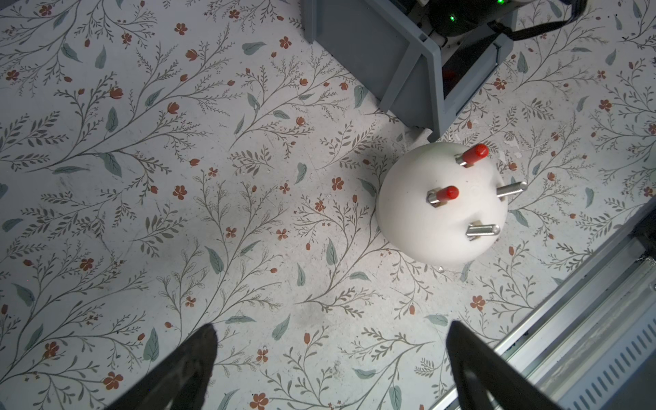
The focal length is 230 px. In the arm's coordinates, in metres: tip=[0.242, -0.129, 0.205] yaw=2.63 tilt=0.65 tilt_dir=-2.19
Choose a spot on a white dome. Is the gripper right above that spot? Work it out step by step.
White dome: pixel (424, 229)
Where the gripper would land: (316, 277)
Error right in the picture ≈ 0.090 m
Error up in the picture ≈ 0.047 m
Picture right, in the arm's axes = (cos(yaw), sin(yaw)) = (cos(2.63), sin(2.63)) = (-0.872, 0.490)
Picture up, in the arm's axes = (-sin(yaw), cos(yaw)) = (-0.490, -0.872)
Move = error right × picture right + error up × picture up = 0.090 × (-0.872, 0.490) + 0.047 × (-0.490, -0.872) = (-0.102, 0.003) m
New position = tip + move = (0.242, -0.129) + (-0.102, 0.003) = (0.140, -0.126) m
Length of the move = √((-0.102)² + 0.003²) = 0.102 m
Lined up (within 0.02 m)? 0.102 ≥ 0.02, so no
